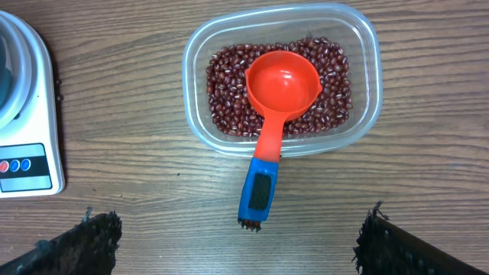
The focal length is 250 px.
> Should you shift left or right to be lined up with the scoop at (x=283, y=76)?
right
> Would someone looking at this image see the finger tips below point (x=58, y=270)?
no
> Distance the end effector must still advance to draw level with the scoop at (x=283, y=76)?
16.5 centimeters
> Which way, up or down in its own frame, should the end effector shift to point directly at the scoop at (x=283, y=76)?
up
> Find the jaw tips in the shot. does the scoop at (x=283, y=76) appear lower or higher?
higher
